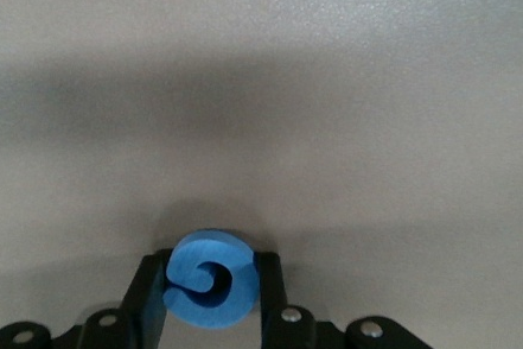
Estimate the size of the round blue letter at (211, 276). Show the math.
True size ≈ 3.2 cm
Edges: (211, 230), (211, 328)
Apparent size = 328 - 230 = 98 px
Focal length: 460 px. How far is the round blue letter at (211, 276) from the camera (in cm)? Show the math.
Distance = focal length * true size / apparent size = 460 * 3.2 / 98 = 15.0 cm
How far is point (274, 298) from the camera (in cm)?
12.9
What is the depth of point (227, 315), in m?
0.149
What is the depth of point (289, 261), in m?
0.153
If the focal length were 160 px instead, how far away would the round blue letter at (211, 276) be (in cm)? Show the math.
Distance = focal length * true size / apparent size = 160 * 3.2 / 98 = 5.2 cm
